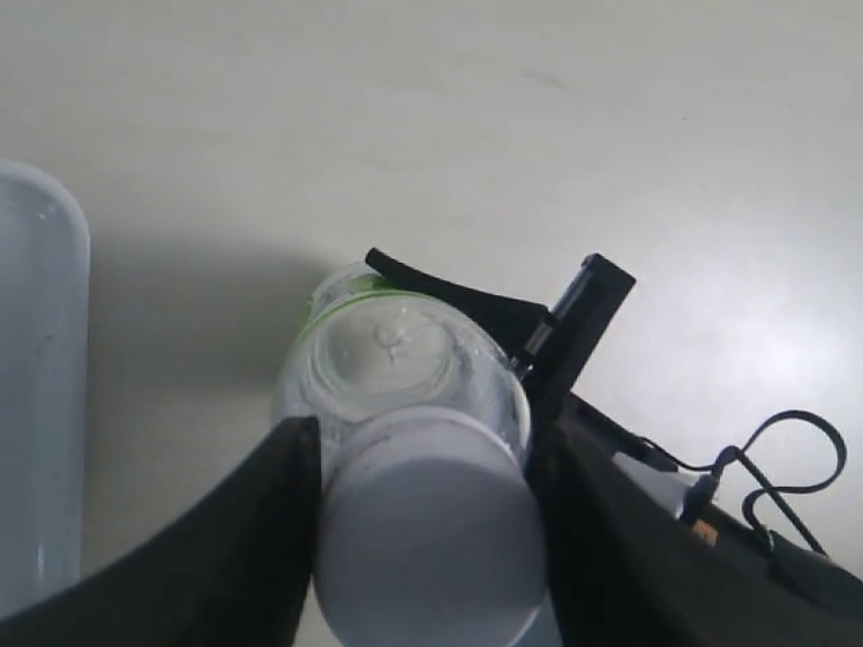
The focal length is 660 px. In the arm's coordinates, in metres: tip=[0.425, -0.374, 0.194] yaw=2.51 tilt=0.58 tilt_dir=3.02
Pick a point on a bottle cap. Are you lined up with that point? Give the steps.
Bottle cap: at (429, 526)
Spot straight below the gripper: (203, 328)
Gap right in the image ≈ -0.014 m, after correcting for the viewing angle (in raw pixels, the point is right of the landing spot)
Gap up in the image ≈ 0.001 m
Image right, in the arm's axes = (cos(yaw), sin(yaw)) = (cos(2.51), sin(2.51)) = (-0.807, 0.590)
Image up, in the arm's axes = (-sin(yaw), cos(yaw)) = (-0.590, -0.807)
Move = gap right × image right + gap up × image up = -0.014 × (-0.807, 0.590) + 0.001 × (-0.590, -0.807) = (0.011, -0.009) m
Goal = tip + move = (0.425, -0.374) + (0.011, -0.009) = (0.436, -0.383) m
Distance to move = √(0.011² + (-0.009)²) = 0.014 m
Lined up (within 0.02 m)? 0.014 < 0.02, so yes
